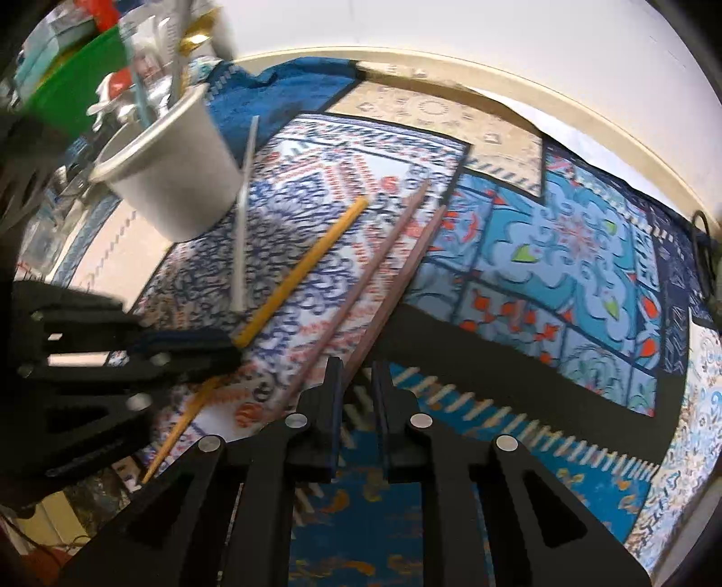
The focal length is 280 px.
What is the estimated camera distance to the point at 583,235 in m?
0.145

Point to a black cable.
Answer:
(704,235)

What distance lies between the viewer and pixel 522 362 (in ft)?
0.398

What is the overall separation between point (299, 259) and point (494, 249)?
4.60 inches

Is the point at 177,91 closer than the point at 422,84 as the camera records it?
Yes

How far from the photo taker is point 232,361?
5.11 inches

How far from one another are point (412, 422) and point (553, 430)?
95mm

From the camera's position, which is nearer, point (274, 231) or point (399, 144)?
point (274, 231)

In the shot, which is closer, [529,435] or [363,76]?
[529,435]

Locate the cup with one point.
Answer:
(176,167)

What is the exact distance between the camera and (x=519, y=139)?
0.625ft

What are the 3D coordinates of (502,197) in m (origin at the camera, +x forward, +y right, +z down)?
(0.164, 0.104, -0.070)

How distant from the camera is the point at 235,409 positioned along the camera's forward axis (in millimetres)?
131

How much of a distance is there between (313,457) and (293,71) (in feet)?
1.357

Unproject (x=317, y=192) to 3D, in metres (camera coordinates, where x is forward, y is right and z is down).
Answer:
(0.184, -0.025, -0.074)

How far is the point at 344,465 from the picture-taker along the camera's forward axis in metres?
0.115

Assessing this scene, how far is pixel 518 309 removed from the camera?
133 millimetres

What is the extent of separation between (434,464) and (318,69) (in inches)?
15.49

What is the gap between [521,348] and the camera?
124mm
